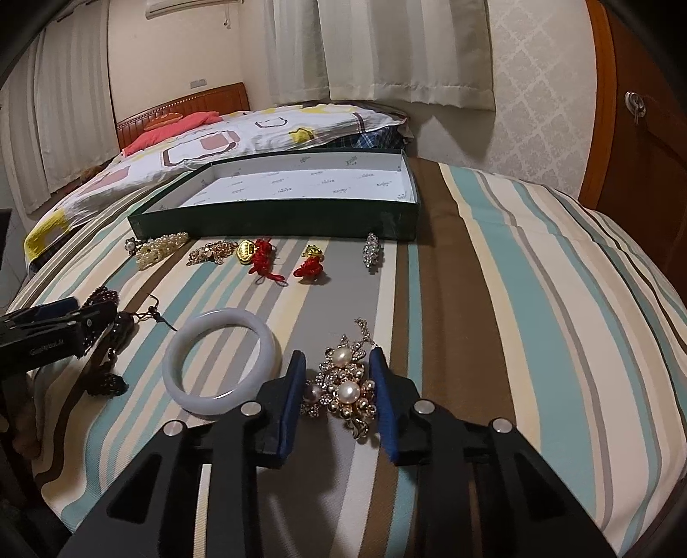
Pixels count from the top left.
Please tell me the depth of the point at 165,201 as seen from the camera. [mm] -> 302
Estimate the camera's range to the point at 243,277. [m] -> 0.190
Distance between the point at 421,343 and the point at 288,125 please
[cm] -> 89.9
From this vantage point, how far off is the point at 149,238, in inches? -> 10.0
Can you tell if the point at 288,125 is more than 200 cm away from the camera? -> No.
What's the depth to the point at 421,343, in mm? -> 136
